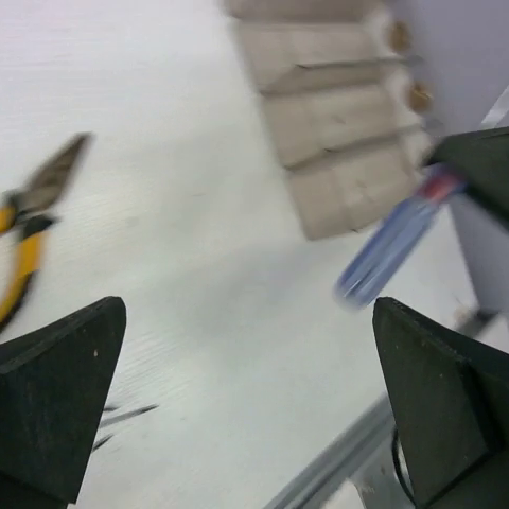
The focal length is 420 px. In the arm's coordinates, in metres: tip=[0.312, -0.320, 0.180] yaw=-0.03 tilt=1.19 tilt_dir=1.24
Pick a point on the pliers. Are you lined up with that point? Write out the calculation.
Pliers: at (23, 207)
Going straight down, the gripper lands at: (101, 325)
Gap right in the picture ≈ -0.058 m
Gap up in the picture ≈ 0.072 m
Picture right, in the arm's axes = (cos(yaw), sin(yaw)) = (cos(-0.03), sin(-0.03)) = (1.000, -0.030)
Picture up, in the arm's axes = (-sin(yaw), cos(yaw)) = (0.030, 1.000)
Move = gap right × picture right + gap up × picture up = -0.058 × (1.000, -0.030) + 0.072 × (0.030, 1.000) = (-0.056, 0.074) m
Target = tip + move = (0.312, -0.320) + (-0.056, 0.074) = (0.256, -0.246) m
Length of the move = √((-0.056)² + 0.074²) = 0.093 m
Lined up (within 0.02 m)? 0.093 ≥ 0.02, so no
